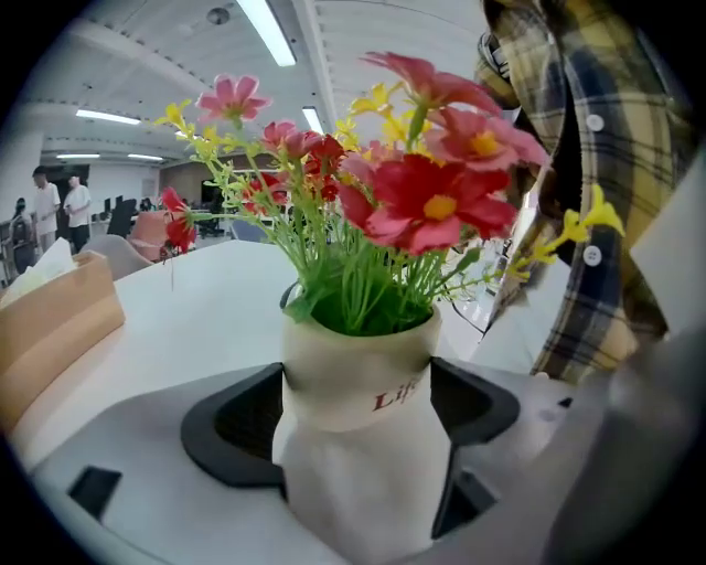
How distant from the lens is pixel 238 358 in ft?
0.461

